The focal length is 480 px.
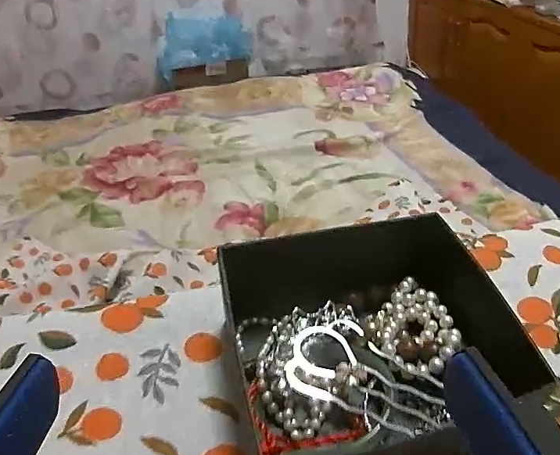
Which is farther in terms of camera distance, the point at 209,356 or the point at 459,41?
the point at 459,41

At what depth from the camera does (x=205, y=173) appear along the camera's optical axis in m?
0.98

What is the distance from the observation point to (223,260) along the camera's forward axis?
0.785 feet

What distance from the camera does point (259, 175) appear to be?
0.97 metres

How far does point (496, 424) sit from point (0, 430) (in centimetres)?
9.9

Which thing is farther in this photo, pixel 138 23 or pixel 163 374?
pixel 138 23

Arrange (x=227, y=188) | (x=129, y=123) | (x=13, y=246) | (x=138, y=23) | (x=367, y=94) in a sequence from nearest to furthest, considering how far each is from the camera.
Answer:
1. (x=13, y=246)
2. (x=227, y=188)
3. (x=129, y=123)
4. (x=367, y=94)
5. (x=138, y=23)

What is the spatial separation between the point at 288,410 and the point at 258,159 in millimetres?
842

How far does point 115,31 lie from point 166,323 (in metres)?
1.82

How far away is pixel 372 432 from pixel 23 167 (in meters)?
1.10

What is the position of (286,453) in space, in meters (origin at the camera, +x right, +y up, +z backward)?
(0.004, -0.098, -0.193)

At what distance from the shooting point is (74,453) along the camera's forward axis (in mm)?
206

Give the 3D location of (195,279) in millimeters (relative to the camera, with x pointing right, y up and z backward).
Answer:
(-123, -76, -692)

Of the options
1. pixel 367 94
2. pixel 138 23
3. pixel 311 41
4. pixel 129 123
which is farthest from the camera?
pixel 311 41

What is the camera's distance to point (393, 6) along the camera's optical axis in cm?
204.2

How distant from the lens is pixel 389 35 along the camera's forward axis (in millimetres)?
2110

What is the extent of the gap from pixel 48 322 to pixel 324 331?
170 mm

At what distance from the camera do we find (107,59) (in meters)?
1.82

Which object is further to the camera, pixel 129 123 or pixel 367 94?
pixel 367 94

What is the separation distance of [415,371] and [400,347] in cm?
1.8

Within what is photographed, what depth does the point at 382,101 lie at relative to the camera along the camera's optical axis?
50.41 inches

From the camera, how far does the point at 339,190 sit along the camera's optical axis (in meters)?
0.90

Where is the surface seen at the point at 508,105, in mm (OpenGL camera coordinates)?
(852, 447, -1600)
